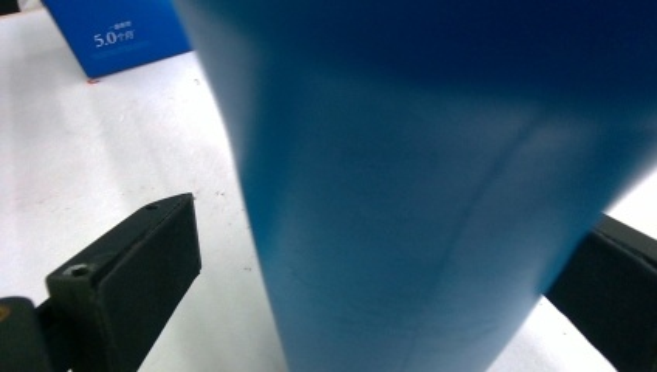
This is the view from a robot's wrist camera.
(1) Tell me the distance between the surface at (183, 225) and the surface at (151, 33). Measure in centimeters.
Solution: 29.7
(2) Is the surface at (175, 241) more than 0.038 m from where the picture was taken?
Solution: yes
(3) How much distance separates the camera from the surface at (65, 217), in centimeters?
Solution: 19.6
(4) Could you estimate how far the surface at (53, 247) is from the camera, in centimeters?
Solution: 18.3
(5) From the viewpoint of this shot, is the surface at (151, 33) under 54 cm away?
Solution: yes
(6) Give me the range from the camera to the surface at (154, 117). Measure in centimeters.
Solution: 26.4
